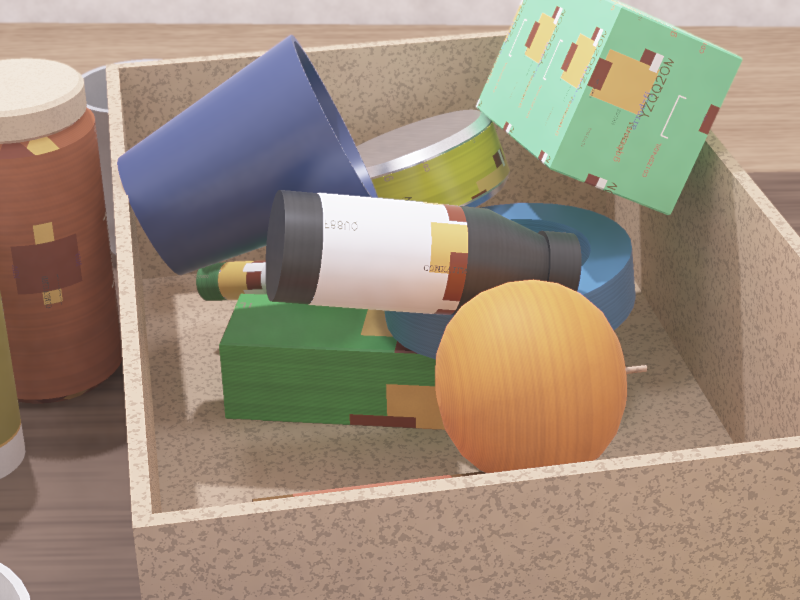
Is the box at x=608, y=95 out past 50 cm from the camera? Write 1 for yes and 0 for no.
1
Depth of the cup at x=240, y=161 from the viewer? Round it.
~69 cm
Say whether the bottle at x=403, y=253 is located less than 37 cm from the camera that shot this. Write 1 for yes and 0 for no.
0
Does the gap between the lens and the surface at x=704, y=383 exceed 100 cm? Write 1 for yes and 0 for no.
0
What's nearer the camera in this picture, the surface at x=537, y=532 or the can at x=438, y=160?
the surface at x=537, y=532
